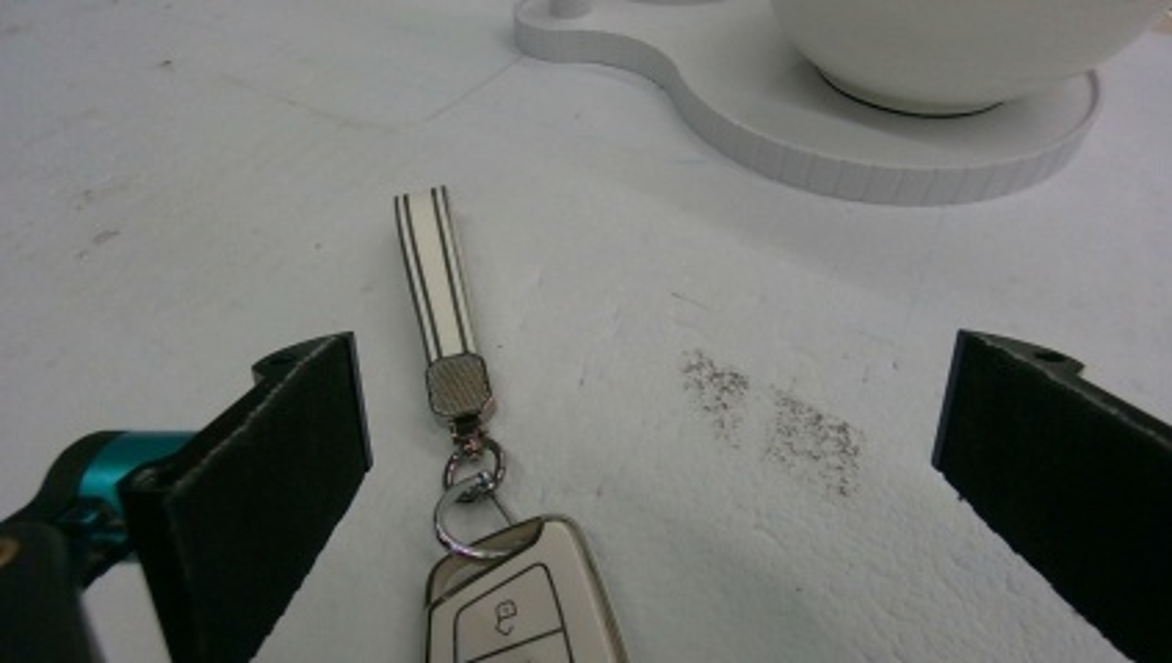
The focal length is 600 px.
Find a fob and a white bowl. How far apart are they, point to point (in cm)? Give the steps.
Fob: pixel (518, 609), depth ≈ 11.3 cm
White bowl: pixel (924, 56), depth ≈ 18.8 cm
Gap in the image plane ≈ 18.4 cm
Depth gap = 18.8 - 11.3 = 7.5 cm
Distance = sqrt(gap in the image plane^2 + depth gap^2) = sqrt(18.4^2 + 7.5^2) = 19.9 cm
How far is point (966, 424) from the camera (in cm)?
8.0
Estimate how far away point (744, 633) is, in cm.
12.2
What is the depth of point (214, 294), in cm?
19.6
